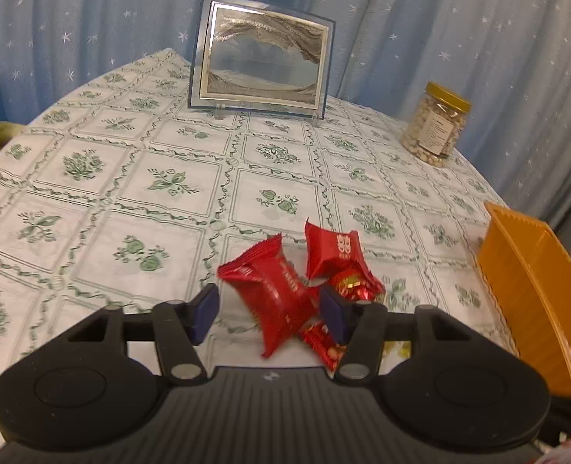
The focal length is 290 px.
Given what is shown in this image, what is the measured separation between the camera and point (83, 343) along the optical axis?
0.060 m

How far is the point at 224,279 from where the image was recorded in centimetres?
15.8

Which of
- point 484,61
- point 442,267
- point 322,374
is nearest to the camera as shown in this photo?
point 322,374

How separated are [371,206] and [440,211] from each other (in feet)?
0.399

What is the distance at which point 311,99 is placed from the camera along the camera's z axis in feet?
1.373

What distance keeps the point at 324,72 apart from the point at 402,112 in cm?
38.3

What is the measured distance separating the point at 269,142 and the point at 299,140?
5.1 cm

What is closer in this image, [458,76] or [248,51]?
[248,51]

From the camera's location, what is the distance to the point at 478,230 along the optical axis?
35.2 centimetres

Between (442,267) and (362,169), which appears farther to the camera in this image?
(362,169)

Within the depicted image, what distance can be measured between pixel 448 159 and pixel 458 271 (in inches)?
14.07

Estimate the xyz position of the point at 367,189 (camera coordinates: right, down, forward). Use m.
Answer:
(0.098, -0.049, 0.331)

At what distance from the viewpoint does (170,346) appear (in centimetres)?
7.1

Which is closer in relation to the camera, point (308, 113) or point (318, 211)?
point (318, 211)

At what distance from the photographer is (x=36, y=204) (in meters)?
0.178

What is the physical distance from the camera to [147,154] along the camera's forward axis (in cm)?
26.5

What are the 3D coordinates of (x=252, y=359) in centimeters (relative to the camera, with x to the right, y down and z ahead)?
(-1.9, 7.6, 15.9)

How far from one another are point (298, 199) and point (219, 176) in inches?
3.17

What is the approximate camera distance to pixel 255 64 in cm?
35.8

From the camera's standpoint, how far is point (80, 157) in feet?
0.765

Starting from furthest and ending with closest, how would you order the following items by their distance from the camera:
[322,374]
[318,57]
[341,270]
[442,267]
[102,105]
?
[318,57] > [102,105] > [442,267] > [341,270] > [322,374]

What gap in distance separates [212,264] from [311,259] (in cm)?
7.0

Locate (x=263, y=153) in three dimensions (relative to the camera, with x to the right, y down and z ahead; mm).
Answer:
(-25, -91, 323)
